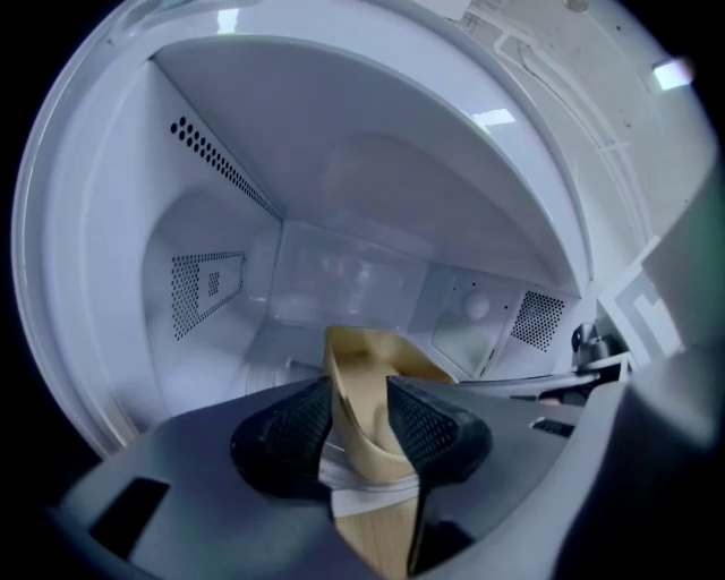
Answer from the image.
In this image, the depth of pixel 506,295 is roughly 17.9 cm.
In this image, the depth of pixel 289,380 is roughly 16.1 cm.
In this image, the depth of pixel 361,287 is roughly 31.0 cm.
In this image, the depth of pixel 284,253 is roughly 25.2 cm.
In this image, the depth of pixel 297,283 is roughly 27.3 cm.
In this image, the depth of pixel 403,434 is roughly 7.9 cm.
